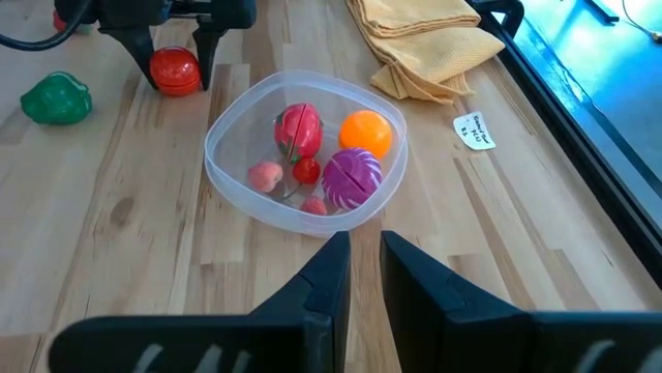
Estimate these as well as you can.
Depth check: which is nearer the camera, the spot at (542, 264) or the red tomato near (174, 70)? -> spot at (542, 264)
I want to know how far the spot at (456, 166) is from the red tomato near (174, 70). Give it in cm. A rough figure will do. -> 33
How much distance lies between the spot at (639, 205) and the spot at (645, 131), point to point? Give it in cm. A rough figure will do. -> 242
